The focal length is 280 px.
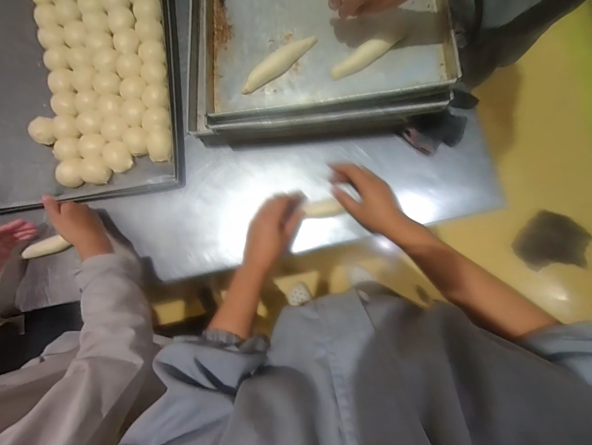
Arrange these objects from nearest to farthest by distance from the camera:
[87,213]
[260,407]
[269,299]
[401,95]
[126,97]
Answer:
[260,407] < [401,95] < [87,213] < [126,97] < [269,299]

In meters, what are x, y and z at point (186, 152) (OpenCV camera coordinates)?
(-0.205, -0.131, 0.533)

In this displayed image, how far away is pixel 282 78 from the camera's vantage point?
462 mm

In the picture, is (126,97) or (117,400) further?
(126,97)

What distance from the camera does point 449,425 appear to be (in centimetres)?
16.6

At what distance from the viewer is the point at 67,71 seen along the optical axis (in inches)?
21.24

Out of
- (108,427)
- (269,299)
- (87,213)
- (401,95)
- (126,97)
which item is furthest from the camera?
(269,299)

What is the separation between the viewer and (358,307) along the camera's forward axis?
0.270 m

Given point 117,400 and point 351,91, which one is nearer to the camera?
point 117,400

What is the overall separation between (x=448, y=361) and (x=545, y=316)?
18.9 centimetres

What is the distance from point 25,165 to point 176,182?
291 millimetres

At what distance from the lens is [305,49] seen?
458mm

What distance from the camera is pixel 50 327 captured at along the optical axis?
629 millimetres

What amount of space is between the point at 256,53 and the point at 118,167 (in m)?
0.324

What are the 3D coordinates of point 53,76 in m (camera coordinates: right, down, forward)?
(-0.462, -0.277, 0.541)

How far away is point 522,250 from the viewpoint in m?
1.300

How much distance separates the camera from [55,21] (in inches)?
21.48

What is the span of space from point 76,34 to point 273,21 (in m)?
0.385

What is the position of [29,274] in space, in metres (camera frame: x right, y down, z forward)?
(-0.515, 0.100, 0.550)

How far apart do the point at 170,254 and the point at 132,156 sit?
196 mm

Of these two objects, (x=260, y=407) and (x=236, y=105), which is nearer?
(x=260, y=407)

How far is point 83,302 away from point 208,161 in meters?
0.297

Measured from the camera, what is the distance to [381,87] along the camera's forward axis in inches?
16.97
